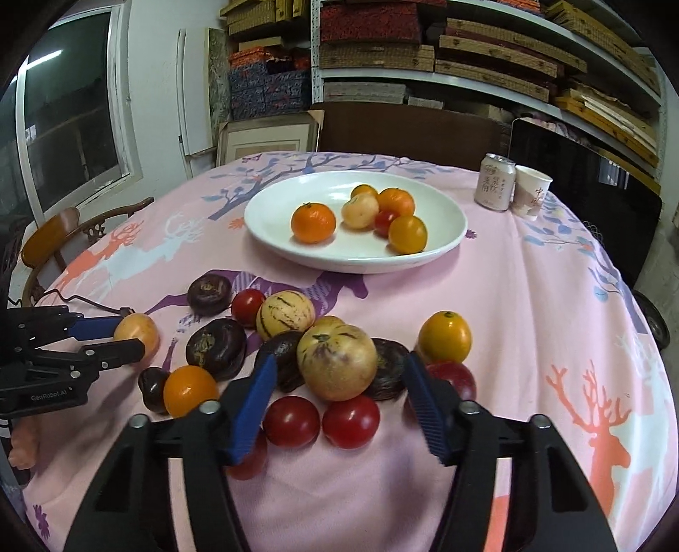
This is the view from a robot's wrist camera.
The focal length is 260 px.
- If this photo were printed across a two-page spread, which page would the paper cup @ <534, 183> be on, left or right?
- right
- A box must be placed so both the similar fruit @ <286, 311> and the can @ <493, 188> are to its left in the image. Which one should it sit just beside, the can @ <493, 188> or the similar fruit @ <286, 311>?
- the can
- If the wrist camera rolled 180 degrees about its lens axis, on which side of the similar fruit @ <286, 311> would the can @ <493, 188> appear, right or left?
- left
- Would a depth camera at this viewpoint give the can @ <493, 188> a lesser depth reading than the similar fruit @ <286, 311>?
- no
- Suppose someone insists the can @ <493, 188> is not farther from the camera than the similar fruit @ <286, 311>. Are they right or wrong?
- wrong
